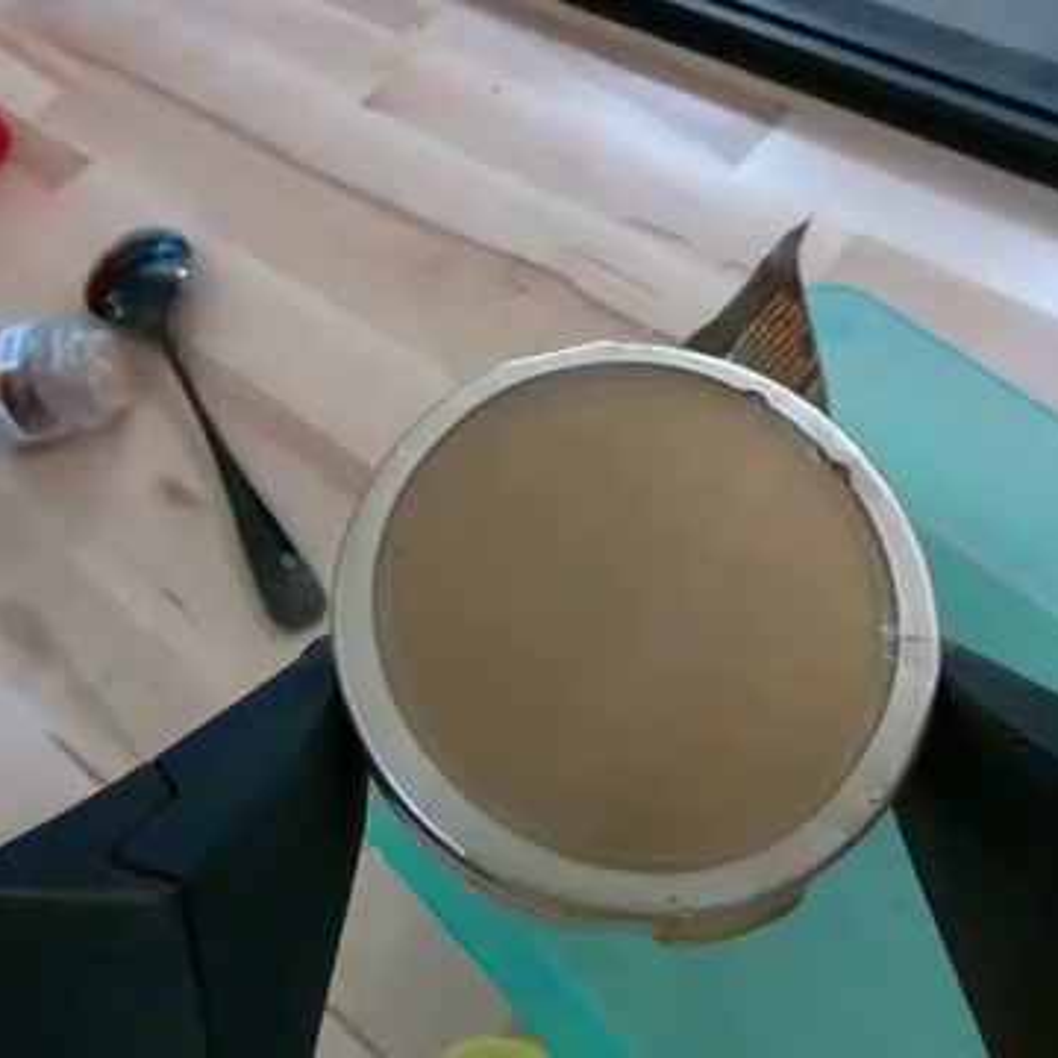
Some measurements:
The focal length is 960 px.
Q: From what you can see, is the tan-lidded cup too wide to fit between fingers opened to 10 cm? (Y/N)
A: N.
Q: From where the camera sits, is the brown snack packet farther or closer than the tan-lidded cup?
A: Farther.
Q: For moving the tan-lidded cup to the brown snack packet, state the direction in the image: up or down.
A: Up.
